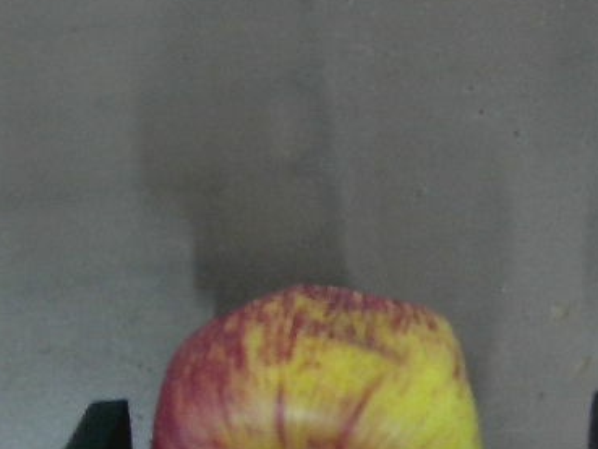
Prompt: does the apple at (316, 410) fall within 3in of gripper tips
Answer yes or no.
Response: Yes

